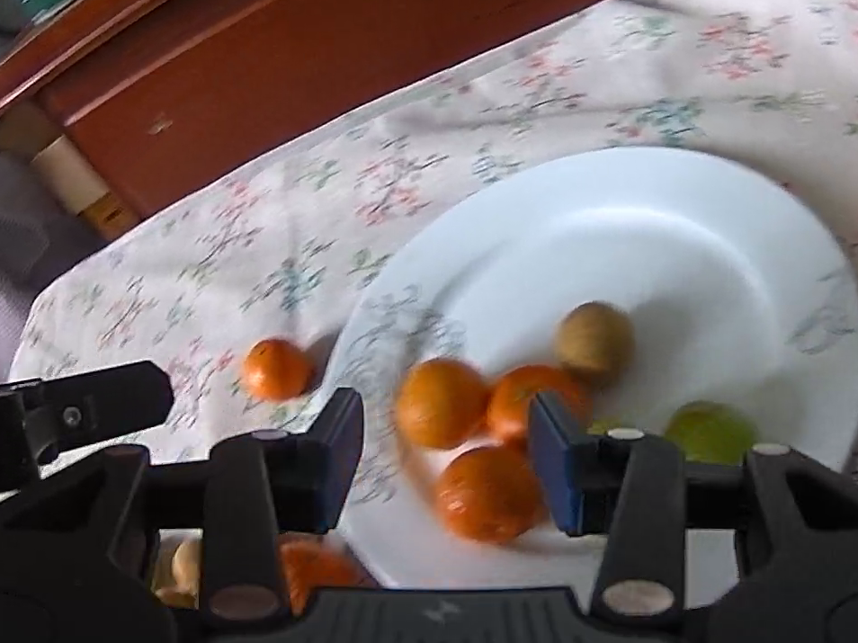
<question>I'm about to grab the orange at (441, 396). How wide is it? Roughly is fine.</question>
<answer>30 millimetres</answer>
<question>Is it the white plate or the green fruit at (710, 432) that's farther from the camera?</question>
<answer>the white plate</answer>
